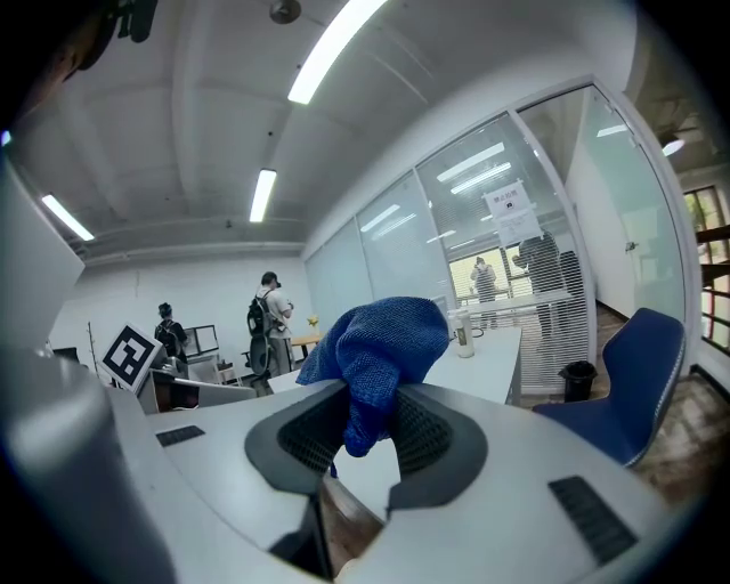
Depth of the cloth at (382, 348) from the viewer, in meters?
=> 0.093 meters
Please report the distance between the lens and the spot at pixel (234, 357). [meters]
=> 2.558 meters
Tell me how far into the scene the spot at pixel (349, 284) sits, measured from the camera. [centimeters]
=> 261.0 centimeters
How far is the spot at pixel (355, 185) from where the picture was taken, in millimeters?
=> 2250 millimeters
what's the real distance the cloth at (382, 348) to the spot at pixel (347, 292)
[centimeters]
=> 260.7 centimeters
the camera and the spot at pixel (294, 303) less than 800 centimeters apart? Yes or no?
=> Yes
